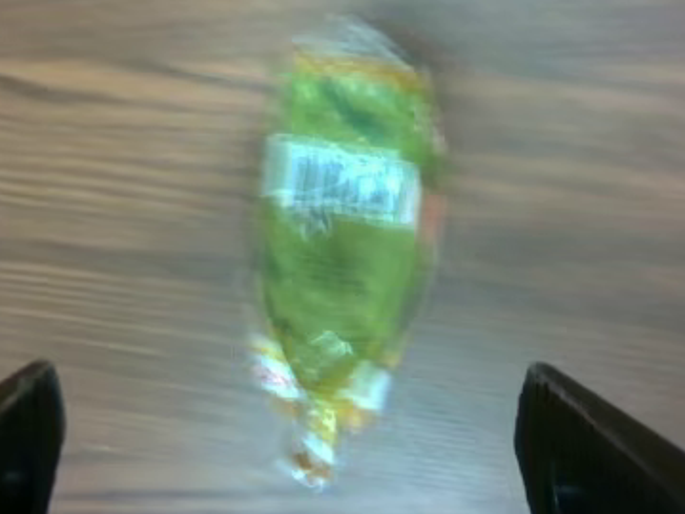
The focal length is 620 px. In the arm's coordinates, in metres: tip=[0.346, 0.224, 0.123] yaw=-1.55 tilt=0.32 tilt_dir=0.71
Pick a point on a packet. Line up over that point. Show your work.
Packet: at (350, 201)
Going straight down, the gripper lands at: (351, 236)
Offset right in the picture ≈ -0.001 m
Offset up in the picture ≈ 0.010 m
Picture right, in the arm's axes = (cos(yaw), sin(yaw)) = (cos(-1.55), sin(-1.55)) = (0.021, -1.000)
Picture up, in the arm's axes = (-sin(yaw), cos(yaw)) = (1.000, 0.021)
Move = offset right * picture right + offset up * picture up = -0.001 * (0.021, -1.000) + 0.010 * (1.000, 0.021) = (0.010, 0.001) m
New position = tip + move = (0.346, 0.224) + (0.010, 0.001) = (0.356, 0.225) m
Distance to move = sqrt(0.010^2 + 0.001^2) = 0.010 m
Lined up already (within 0.02 m)? 0.010 < 0.02, so yes
